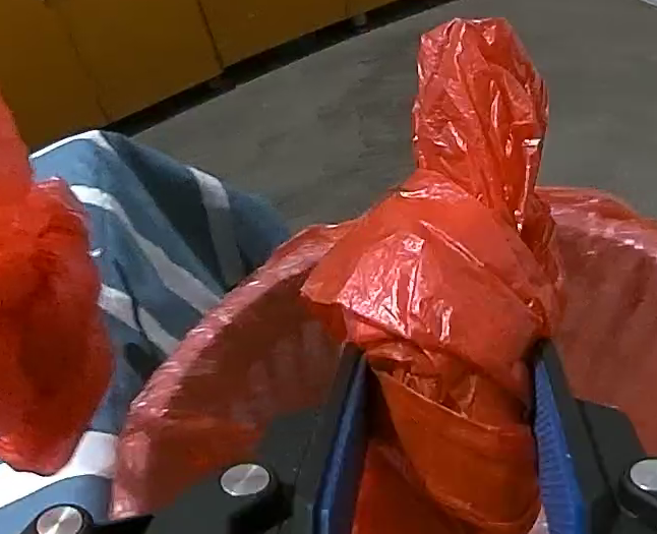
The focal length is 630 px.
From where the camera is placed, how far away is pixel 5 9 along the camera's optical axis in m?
1.473

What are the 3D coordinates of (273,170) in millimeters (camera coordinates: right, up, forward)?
(-130, 219, 1431)

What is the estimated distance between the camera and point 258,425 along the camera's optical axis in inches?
12.49

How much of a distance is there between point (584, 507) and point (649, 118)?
1.281m

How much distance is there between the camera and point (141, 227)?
1.693ft

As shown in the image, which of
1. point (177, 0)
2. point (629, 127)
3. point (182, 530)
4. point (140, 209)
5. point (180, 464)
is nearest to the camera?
point (182, 530)

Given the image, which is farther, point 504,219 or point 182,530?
point 504,219

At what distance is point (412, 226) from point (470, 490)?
0.166 ft

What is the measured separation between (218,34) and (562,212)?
5.348 ft

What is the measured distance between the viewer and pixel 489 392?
104 mm

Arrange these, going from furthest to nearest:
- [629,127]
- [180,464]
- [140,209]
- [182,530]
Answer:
[629,127] > [140,209] > [180,464] > [182,530]

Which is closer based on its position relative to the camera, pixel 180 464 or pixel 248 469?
pixel 248 469

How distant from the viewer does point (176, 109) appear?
1862 millimetres

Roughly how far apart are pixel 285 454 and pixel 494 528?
0.152ft

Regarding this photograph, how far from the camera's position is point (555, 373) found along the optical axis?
0.100 m

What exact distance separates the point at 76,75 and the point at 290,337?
160.8 centimetres

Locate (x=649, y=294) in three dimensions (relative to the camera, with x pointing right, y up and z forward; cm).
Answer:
(14.9, -1.5, 26.7)

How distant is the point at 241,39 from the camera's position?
174.6 centimetres

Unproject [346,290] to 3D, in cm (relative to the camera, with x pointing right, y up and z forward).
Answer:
(0.3, -0.4, 11.6)

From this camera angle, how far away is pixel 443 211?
11.8 cm

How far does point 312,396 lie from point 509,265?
25.0 centimetres

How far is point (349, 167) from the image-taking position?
1347mm

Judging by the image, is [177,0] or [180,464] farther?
[177,0]
